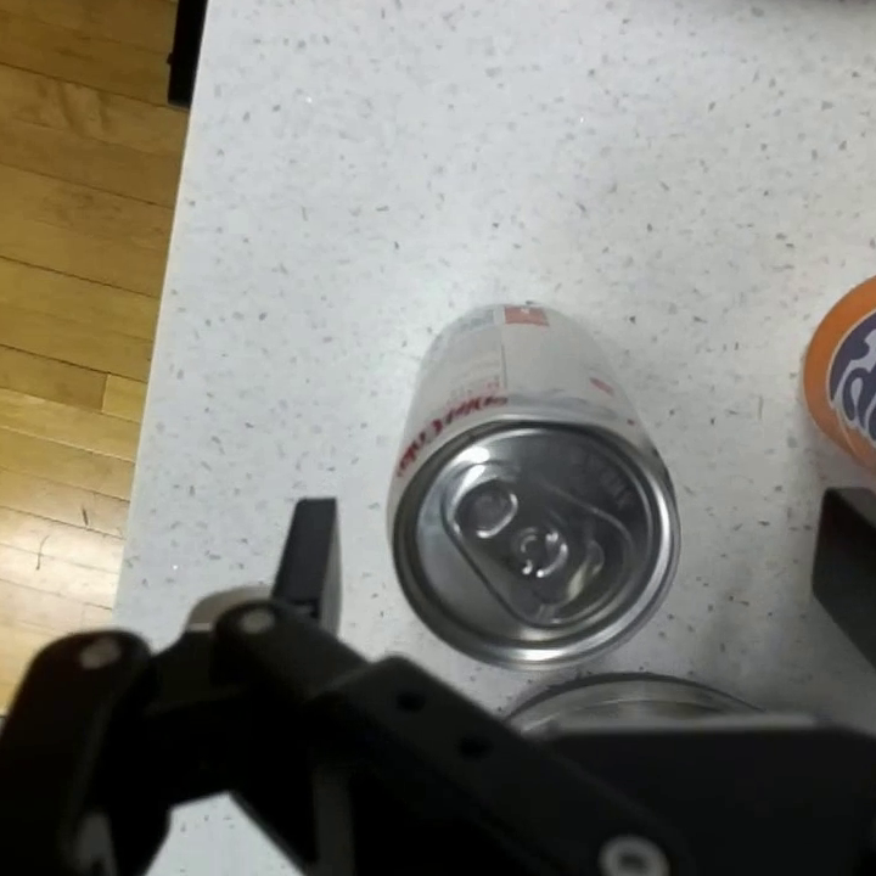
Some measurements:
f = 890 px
Input: Judging by the image, how wide do you think the silver-white can at [531, 497] is?
A. 3.3 inches B. 5.4 inches C. 2.1 inches D. 1.3 inches
Output: C
Input: Estimate how far from the lens the silver-white can at [531, 497] is.
A. 54.5 inches B. 13.2 inches C. 26.8 inches D. 6.5 inches
Output: D
